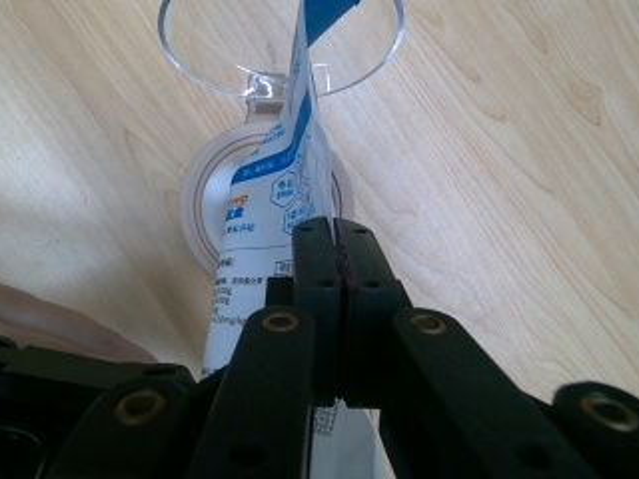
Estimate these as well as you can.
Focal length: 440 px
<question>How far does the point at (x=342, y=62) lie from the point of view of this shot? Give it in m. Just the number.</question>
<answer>0.297</answer>
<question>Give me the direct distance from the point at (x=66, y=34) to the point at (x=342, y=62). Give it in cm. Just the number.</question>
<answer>17.9</answer>
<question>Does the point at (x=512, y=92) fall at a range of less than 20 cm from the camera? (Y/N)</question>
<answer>N</answer>
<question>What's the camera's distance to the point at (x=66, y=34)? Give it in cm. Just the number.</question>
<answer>26.3</answer>
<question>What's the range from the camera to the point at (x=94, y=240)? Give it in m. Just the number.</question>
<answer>0.266</answer>
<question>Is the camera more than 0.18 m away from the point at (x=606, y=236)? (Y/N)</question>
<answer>Y</answer>
